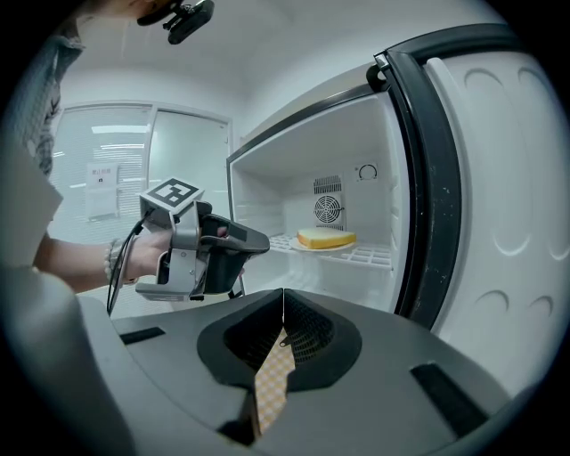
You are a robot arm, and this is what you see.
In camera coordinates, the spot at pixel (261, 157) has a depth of 30.0 centimeters.
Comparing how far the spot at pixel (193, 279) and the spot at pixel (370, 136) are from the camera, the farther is the spot at pixel (370, 136).
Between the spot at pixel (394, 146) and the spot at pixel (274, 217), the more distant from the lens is the spot at pixel (274, 217).
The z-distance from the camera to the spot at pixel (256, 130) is 143.3 centimeters.
